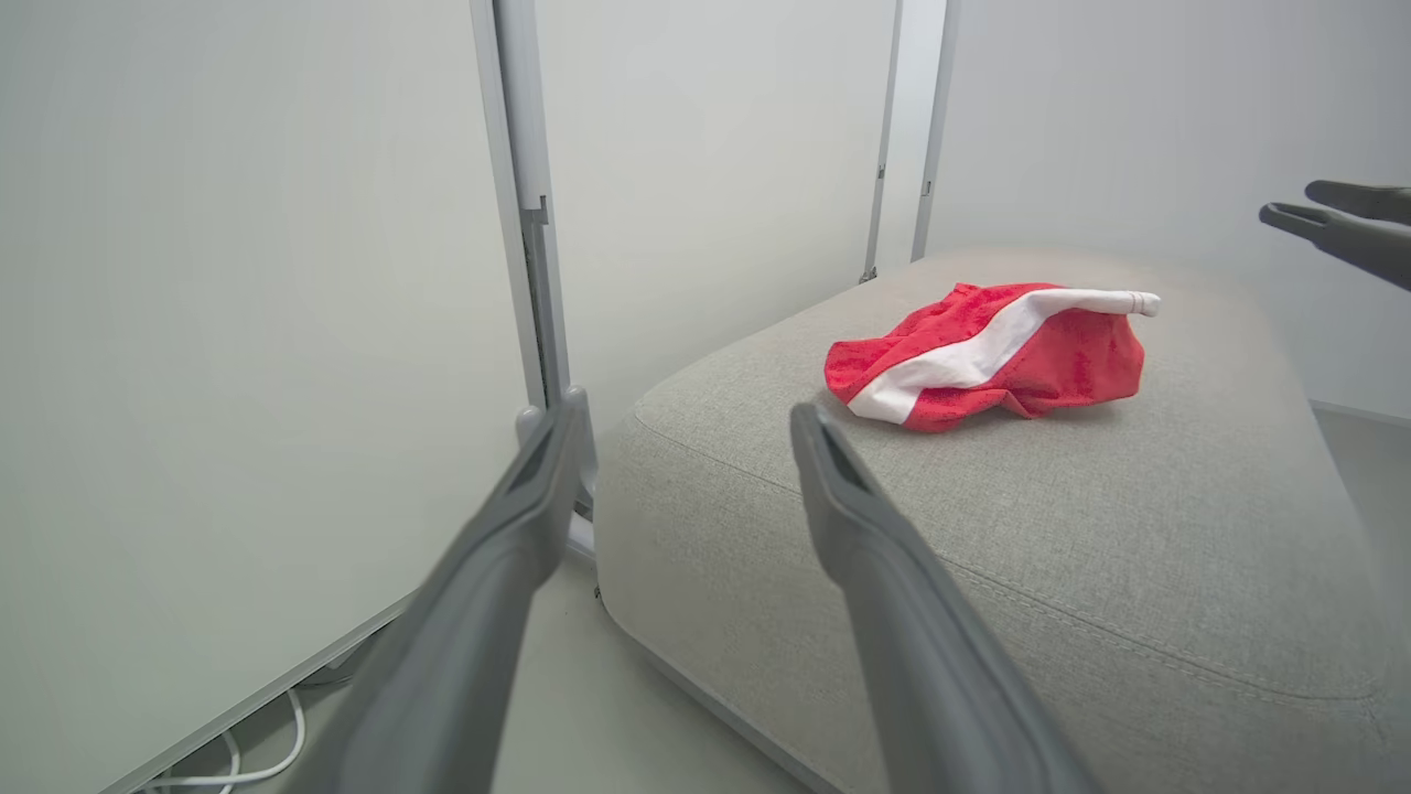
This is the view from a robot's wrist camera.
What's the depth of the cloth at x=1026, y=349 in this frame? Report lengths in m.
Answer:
Approximately 0.391m.
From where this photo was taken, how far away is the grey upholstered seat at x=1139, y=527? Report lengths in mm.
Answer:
Approximately 306mm.
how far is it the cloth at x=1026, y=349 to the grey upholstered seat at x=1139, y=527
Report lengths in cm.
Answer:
Approximately 13.9cm.
